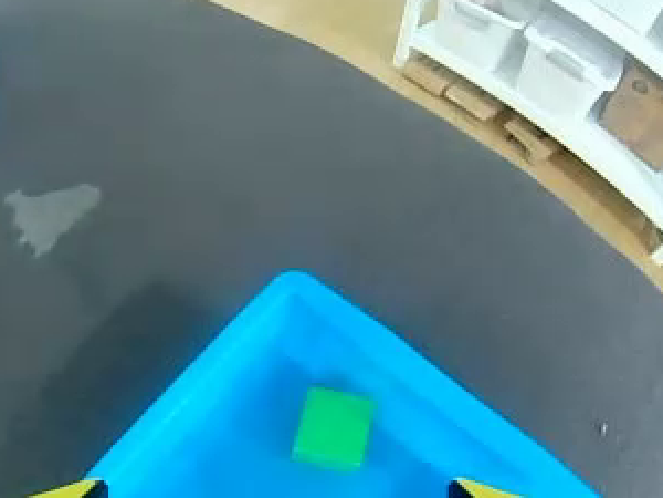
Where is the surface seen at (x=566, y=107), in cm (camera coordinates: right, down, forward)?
(71.2, -45.3, 125.3)

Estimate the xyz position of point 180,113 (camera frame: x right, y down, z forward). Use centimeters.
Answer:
(-10.9, -10.3, 32.5)

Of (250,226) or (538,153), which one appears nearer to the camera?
(250,226)

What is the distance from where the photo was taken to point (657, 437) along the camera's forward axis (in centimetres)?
22.7

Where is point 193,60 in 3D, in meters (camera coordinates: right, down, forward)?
(-0.112, -0.163, 0.362)

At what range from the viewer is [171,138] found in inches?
12.23

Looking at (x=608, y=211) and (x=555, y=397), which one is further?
(x=608, y=211)

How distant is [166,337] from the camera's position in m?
0.233

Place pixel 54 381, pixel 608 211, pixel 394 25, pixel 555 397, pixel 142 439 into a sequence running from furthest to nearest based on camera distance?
pixel 394 25, pixel 608 211, pixel 555 397, pixel 54 381, pixel 142 439

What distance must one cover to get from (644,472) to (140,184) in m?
0.369

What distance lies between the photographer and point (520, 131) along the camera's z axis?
138.0 cm

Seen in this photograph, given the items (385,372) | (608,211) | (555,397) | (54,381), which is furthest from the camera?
(608,211)

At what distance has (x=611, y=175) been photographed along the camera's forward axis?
4.011 feet

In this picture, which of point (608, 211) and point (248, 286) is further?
point (608, 211)

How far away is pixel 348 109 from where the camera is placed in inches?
13.40

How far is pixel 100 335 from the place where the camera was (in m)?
0.230

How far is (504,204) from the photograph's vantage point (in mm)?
306

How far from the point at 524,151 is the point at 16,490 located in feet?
5.025

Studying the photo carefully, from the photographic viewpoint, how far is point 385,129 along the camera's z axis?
1.089 ft

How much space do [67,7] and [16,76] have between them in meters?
0.129

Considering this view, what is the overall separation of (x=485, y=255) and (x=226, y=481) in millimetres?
199

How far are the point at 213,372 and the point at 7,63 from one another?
1.369 feet

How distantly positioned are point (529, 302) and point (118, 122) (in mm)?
310
